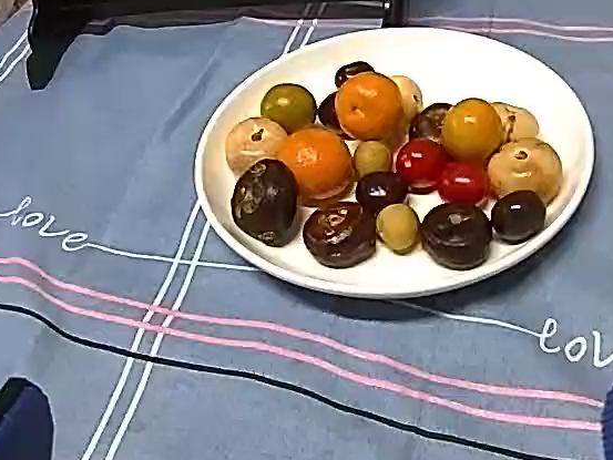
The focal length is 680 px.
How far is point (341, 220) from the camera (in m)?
0.394
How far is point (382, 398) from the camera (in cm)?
34.0
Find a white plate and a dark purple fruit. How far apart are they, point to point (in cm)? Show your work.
White plate: at (453, 65), depth ≈ 50.1 cm
Dark purple fruit: at (263, 205), depth ≈ 39.7 cm
Gap in the image plane ≈ 16.7 cm
Depth gap = 50.1 − 39.7 = 10.4 cm
Total distance = √(gap in the image plane² + depth gap²) = √(16.7² + 10.4²) = 19.7 cm
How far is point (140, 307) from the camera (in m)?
0.403
